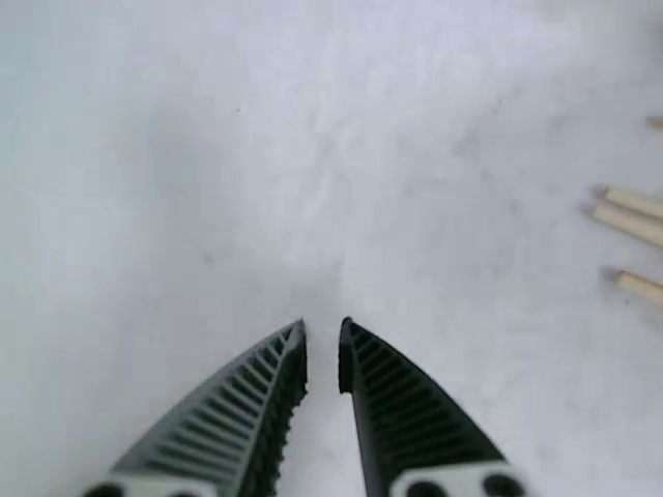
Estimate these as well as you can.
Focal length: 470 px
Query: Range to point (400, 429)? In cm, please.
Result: 9.0 cm
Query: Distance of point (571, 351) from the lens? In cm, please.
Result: 14.3 cm
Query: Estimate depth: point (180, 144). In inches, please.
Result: 7.6 in
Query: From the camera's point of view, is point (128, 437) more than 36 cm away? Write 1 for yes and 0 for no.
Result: 0
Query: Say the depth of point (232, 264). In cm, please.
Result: 17.6 cm
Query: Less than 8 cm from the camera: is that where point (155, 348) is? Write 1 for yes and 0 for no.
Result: 0
